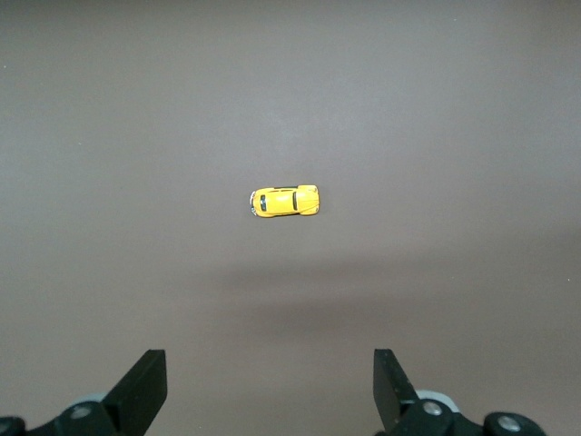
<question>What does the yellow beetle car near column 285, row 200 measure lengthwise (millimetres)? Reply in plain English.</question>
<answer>About 109 millimeters, I think.</answer>
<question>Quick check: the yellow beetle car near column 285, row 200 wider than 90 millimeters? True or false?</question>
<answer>false</answer>
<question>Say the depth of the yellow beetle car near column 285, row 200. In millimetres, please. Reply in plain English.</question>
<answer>Looks like 543 millimeters.</answer>
